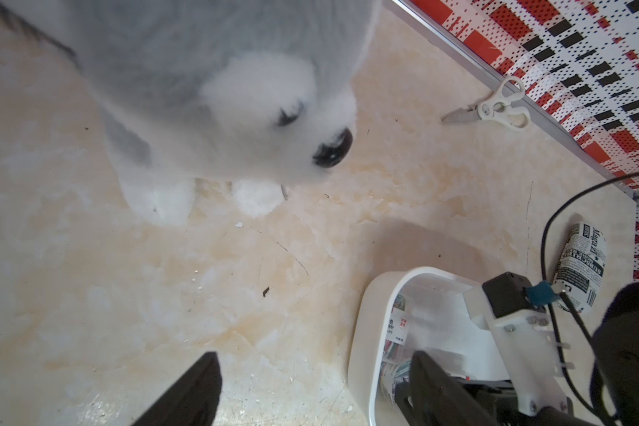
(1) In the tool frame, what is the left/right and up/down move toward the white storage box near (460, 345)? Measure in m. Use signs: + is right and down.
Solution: [0.192, 0.195]
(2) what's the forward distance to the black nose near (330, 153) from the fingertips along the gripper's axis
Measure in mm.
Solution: 44
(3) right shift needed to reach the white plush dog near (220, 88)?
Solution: nope
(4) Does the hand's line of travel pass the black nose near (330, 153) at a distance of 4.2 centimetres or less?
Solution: nope
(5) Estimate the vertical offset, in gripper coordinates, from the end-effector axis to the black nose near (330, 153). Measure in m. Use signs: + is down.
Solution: -0.064
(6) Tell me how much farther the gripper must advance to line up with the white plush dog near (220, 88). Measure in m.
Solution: 0.010
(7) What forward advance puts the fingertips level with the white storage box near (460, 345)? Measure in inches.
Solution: 6.4
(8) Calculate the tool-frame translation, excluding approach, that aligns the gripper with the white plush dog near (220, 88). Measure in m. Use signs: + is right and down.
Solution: [-0.024, -0.087]
